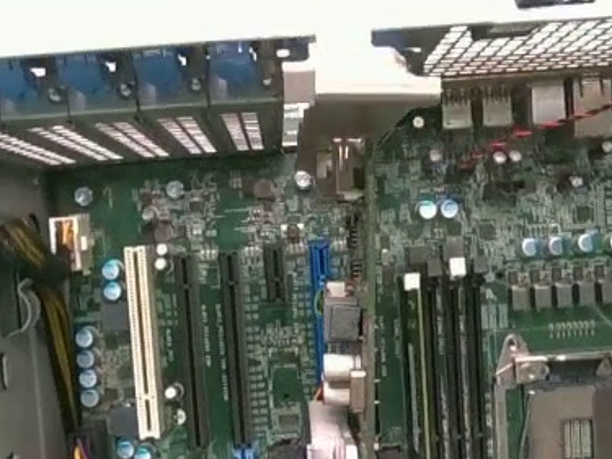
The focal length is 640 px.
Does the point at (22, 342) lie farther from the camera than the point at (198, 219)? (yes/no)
No.

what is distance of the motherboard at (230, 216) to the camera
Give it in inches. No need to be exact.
Approximately 12 inches.

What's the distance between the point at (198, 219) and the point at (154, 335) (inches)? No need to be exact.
Approximately 2 inches.

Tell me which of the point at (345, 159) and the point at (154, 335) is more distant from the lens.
The point at (154, 335).

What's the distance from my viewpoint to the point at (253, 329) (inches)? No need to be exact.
Approximately 12 inches.

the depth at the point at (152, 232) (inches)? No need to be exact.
Approximately 11 inches.

